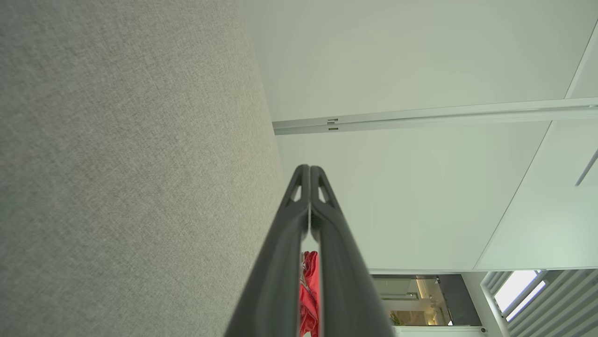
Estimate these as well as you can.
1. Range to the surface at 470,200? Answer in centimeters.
~95.4 cm
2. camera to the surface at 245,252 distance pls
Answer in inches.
~11.7 in
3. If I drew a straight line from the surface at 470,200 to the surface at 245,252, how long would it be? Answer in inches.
~40.7 in
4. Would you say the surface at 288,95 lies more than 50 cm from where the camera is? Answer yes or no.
yes
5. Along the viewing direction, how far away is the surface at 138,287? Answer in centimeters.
~15.3 cm
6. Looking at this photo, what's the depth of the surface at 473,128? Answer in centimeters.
~76.9 cm
